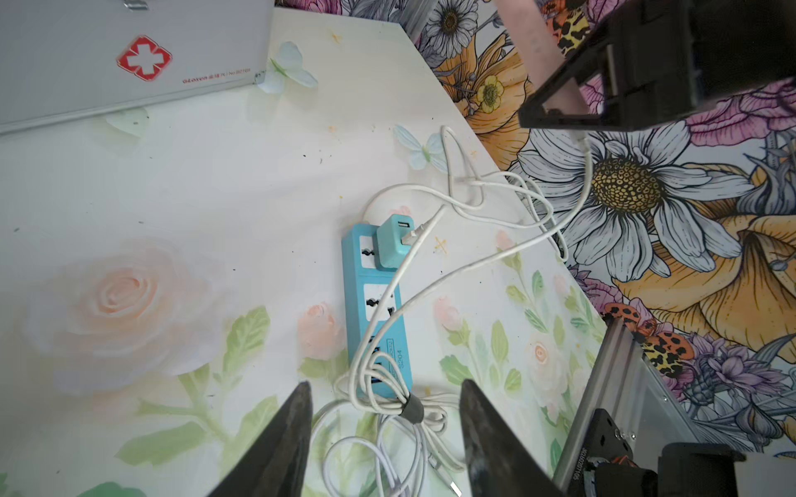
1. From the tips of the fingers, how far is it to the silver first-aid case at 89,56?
31.6 cm
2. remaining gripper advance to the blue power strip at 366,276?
17.5 cm
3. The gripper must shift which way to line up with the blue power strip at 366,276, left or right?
left
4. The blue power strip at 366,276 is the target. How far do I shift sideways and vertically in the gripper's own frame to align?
left: 2.4 cm / down: 7.1 cm
